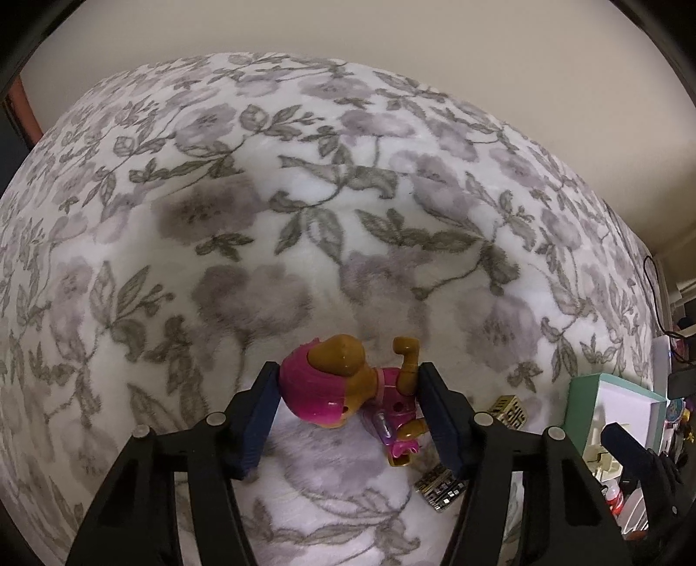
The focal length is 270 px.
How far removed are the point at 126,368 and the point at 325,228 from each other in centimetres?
15.0

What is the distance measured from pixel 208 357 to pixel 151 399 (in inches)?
1.82

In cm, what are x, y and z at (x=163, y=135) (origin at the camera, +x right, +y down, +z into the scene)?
(-17.3, -15.4, 17.2)

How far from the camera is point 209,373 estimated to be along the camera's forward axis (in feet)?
0.405

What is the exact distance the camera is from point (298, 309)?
141 mm

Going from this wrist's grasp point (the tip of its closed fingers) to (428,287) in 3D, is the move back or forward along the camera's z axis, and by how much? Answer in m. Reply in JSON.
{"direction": "forward", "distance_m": 0.026}

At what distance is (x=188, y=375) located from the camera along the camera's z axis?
0.121 metres

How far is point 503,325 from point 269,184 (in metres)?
0.181

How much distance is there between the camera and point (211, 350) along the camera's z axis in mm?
127

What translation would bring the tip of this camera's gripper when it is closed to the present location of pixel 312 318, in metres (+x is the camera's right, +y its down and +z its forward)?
(-0.018, -0.025, 0.010)

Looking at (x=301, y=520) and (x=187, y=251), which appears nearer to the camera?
(x=301, y=520)

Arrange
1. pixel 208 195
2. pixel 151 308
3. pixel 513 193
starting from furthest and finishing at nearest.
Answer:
1. pixel 513 193
2. pixel 208 195
3. pixel 151 308

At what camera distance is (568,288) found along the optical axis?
0.176 m

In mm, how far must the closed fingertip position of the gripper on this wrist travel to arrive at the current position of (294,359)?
35

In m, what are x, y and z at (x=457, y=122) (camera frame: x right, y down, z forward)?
(0.119, -0.191, 0.225)

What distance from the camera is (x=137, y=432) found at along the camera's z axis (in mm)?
59

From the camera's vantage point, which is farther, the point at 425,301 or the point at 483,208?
the point at 483,208

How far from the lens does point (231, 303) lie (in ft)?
0.447

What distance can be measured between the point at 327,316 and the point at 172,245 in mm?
108

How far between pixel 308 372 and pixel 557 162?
1.330 ft

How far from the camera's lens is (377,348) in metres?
0.141

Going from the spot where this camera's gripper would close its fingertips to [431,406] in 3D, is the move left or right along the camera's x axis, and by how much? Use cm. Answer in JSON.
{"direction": "right", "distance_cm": 3.3}

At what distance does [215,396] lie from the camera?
0.395 feet

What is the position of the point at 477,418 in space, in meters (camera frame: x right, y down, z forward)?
(0.043, 0.039, 0.075)

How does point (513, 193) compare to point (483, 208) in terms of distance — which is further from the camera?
point (513, 193)

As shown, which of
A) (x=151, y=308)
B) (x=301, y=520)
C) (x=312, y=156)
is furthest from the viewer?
(x=312, y=156)

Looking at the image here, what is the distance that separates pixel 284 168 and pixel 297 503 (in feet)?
0.665
